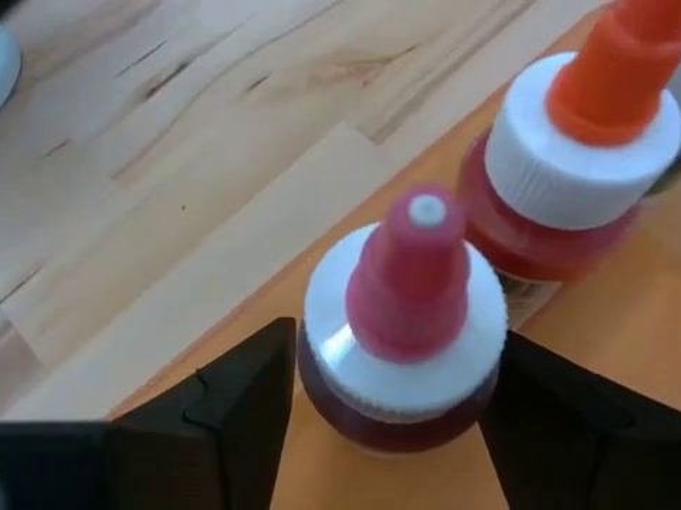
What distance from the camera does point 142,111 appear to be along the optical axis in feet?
0.68

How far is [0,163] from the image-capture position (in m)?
0.20

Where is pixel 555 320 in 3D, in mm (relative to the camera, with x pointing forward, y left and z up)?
(154, -72, -22)

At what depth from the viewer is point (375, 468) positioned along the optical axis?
5.46 inches

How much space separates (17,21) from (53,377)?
0.20 meters

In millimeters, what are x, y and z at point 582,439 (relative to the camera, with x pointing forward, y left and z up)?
(60, -32, -25)

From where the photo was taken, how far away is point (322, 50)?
0.712 feet

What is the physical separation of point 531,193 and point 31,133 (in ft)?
0.72

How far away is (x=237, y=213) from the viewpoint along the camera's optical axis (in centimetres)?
18.2

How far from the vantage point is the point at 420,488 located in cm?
13.6

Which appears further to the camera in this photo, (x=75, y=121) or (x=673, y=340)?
(x=75, y=121)

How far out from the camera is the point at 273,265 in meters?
0.17

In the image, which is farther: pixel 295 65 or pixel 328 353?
pixel 295 65

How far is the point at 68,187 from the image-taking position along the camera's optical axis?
0.19 m

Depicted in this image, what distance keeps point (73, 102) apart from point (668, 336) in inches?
10.25

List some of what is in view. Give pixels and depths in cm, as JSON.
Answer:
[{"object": "white cap", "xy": [345, 361], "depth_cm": 7.4}]

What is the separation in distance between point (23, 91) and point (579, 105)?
0.25m

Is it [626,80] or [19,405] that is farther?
[19,405]
